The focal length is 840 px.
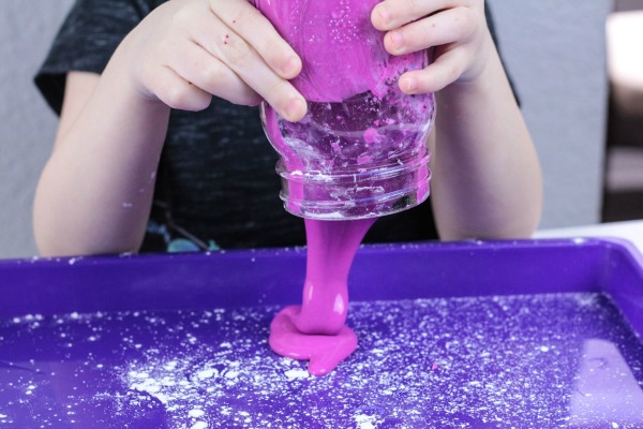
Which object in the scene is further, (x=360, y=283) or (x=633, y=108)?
(x=633, y=108)

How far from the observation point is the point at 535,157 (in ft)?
2.65

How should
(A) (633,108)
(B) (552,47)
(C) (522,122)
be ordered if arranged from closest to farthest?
(C) (522,122)
(B) (552,47)
(A) (633,108)

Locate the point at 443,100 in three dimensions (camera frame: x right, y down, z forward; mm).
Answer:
(98, -92, 674)

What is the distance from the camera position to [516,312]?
67 cm

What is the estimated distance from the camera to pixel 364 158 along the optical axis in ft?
1.61

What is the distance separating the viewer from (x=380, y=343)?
62 cm

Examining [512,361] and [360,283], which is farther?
[360,283]

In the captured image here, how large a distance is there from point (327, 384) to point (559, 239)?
266mm

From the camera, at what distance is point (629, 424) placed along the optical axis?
1.67 feet

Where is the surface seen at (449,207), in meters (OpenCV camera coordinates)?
(0.12, -0.01, 0.78)

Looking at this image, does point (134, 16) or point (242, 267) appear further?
point (134, 16)

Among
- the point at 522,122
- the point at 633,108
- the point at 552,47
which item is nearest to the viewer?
the point at 522,122

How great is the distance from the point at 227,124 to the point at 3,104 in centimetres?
35

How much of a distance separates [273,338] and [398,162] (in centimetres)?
18

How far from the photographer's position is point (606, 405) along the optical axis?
53 cm

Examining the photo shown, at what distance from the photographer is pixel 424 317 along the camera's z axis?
0.66 metres

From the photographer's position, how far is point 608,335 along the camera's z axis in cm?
63

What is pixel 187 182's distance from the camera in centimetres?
96

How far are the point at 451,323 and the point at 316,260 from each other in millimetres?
128

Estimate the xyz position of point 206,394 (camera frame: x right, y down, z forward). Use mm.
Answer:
(-76, 118, 550)

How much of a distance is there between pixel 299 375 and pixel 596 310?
0.26 m

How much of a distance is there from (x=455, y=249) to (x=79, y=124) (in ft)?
1.13
